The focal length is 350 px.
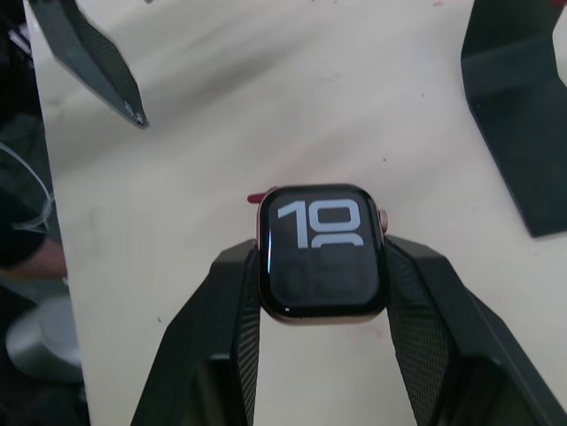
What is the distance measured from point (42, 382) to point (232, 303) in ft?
1.204

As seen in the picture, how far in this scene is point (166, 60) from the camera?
311 millimetres

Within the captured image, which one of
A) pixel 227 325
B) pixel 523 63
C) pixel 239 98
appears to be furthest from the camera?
pixel 239 98

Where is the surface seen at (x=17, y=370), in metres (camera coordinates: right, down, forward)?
(-0.255, 0.151, 0.333)

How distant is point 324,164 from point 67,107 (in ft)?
0.850

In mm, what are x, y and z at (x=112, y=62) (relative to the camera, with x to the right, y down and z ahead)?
(-61, -53, 123)

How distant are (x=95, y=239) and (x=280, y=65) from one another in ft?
0.622

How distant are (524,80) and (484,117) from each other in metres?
0.032

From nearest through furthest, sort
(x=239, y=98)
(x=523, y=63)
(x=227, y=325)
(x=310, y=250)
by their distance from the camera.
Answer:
1. (x=227, y=325)
2. (x=310, y=250)
3. (x=523, y=63)
4. (x=239, y=98)

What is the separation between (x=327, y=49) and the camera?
270 millimetres

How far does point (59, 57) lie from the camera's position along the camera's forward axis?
120mm

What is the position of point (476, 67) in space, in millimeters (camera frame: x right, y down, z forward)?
(114, -86, 202)

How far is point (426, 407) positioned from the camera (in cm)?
6.8

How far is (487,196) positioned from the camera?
189mm

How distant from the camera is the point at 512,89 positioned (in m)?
0.204

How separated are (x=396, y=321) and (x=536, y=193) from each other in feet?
0.468

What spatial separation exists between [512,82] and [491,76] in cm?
1.3

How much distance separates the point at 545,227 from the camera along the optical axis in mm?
170

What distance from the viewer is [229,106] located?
266 mm

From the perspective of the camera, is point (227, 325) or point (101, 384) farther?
point (101, 384)

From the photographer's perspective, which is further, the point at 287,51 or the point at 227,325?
the point at 287,51

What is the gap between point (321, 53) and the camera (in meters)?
0.269

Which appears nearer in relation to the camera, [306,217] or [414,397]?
[414,397]
